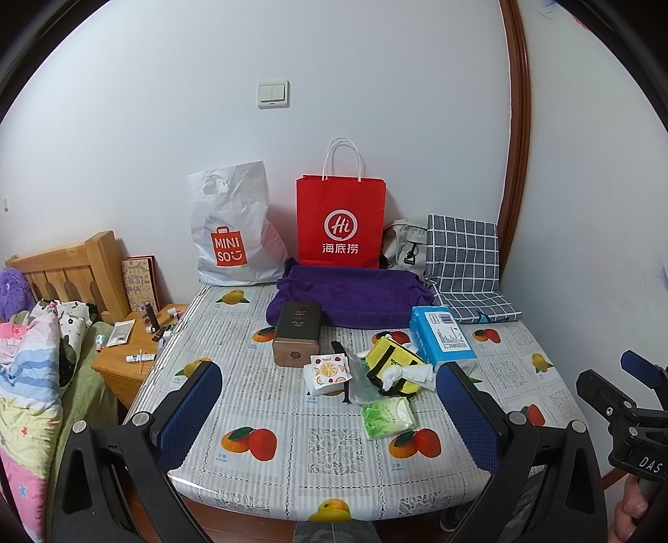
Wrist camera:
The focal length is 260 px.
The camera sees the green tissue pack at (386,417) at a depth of 35 cm.
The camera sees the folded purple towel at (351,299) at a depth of 64 cm.
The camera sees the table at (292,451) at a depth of 31 cm.
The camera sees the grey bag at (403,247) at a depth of 71 cm.
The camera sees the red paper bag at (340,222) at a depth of 65 cm.
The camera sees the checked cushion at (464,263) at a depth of 66 cm.
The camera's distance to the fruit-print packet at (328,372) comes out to 40 cm.
